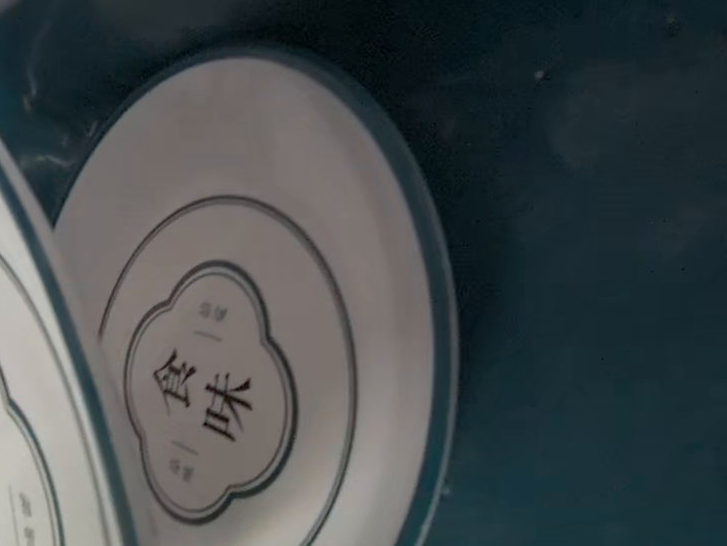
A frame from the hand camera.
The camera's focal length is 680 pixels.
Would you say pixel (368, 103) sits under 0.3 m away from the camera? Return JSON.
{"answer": true}

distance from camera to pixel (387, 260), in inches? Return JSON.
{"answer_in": 6.8}

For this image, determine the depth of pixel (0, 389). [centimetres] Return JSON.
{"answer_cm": 12.6}

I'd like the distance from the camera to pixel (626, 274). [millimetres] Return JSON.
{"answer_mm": 166}

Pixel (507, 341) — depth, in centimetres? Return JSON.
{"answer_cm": 17.6}

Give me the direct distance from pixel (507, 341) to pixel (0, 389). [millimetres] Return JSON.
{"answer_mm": 118}

